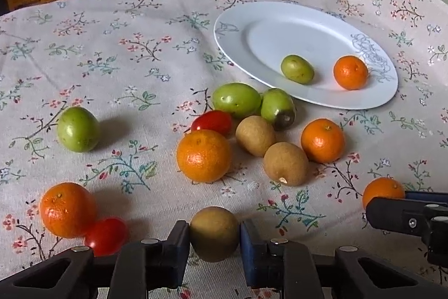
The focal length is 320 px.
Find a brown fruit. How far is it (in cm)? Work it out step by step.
Pixel: (214, 234)
Edge pixels: (214, 206), (214, 262)
Apparent size = 262 - 206 = 56 px
Physical size: about 2.7 cm
Depth = focal length * physical size / apparent size = 320 * 2.7 / 56 = 15.4 cm
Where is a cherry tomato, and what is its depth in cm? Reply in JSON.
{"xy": [105, 235], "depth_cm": 15.5}
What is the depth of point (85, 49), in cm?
29.4
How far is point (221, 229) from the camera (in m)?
0.142
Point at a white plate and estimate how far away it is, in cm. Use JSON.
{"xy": [258, 27], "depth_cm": 34.2}
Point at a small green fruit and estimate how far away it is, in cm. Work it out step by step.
Pixel: (297, 69)
Edge pixels: (281, 61), (314, 77)
Apparent size = sqrt((314 - 281)^2 + (77 - 61)^2) = 37 px
Physical size: about 3.2 cm
Depth = focal length * physical size / apparent size = 320 * 3.2 / 37 = 27.7 cm
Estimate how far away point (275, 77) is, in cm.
27.1
